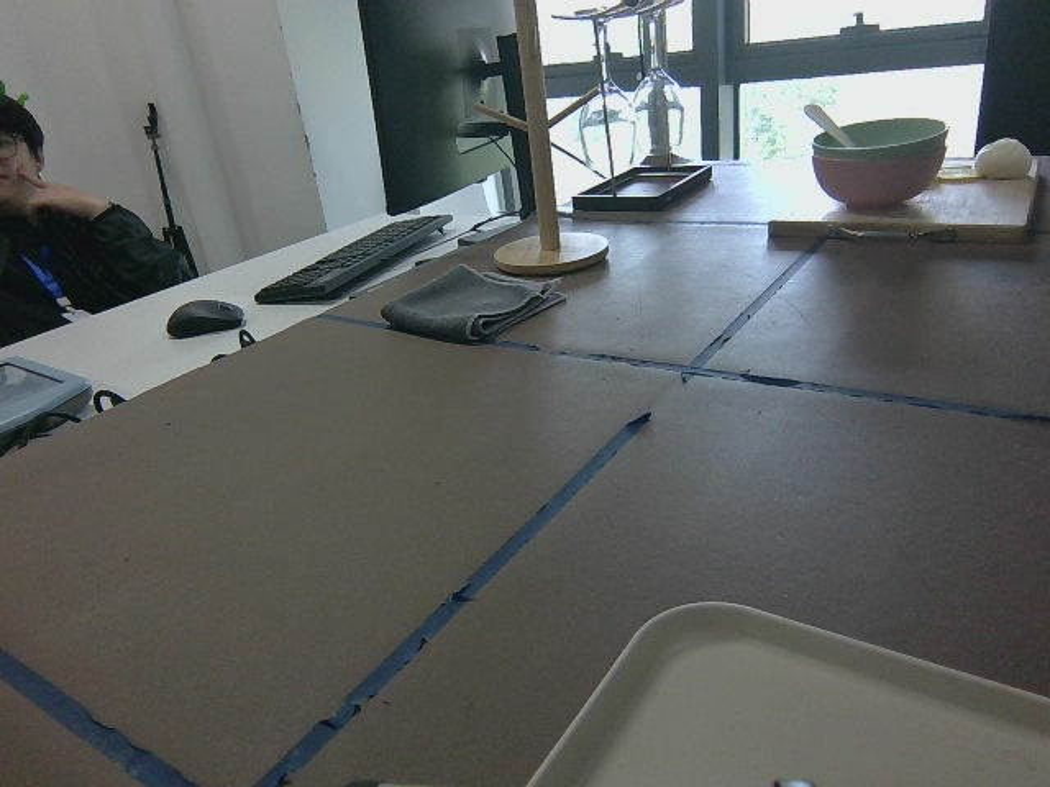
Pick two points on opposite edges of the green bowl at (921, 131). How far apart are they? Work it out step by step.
Real size ≈ 13.3 cm
Edge pixels: (812, 149), (947, 130)
Size in the image = √((947 - 812)² + (149 - 130)²) = 136 px
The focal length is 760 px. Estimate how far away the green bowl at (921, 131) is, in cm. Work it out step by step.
Depth = focal length × real size / size in the image = 760 × 13.3 / 136 = 74.3 cm
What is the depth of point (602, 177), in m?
1.073
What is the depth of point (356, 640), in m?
0.328
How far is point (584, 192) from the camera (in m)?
1.051
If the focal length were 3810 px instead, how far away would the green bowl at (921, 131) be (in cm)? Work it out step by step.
Depth = focal length × real size / size in the image = 3810 × 13.3 / 136 = 372.6 cm
